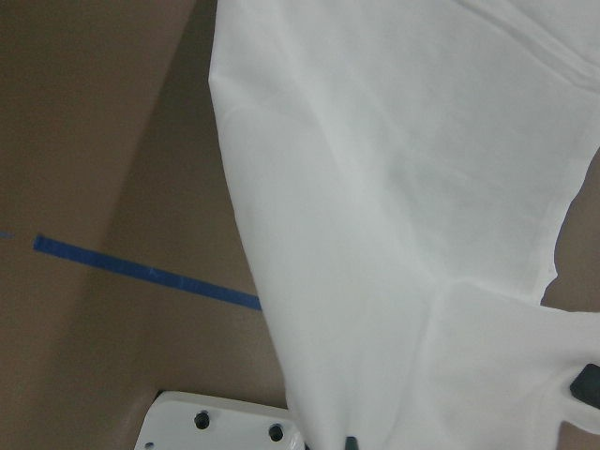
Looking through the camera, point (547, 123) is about 0.358 m away.
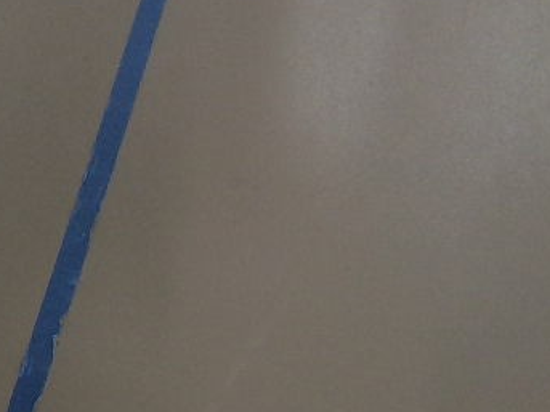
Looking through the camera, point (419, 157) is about 0.317 m away.
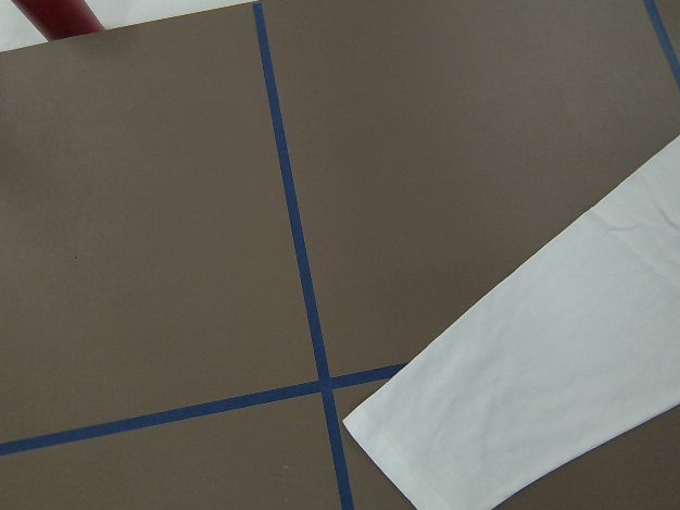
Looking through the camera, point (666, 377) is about 0.431 m away.
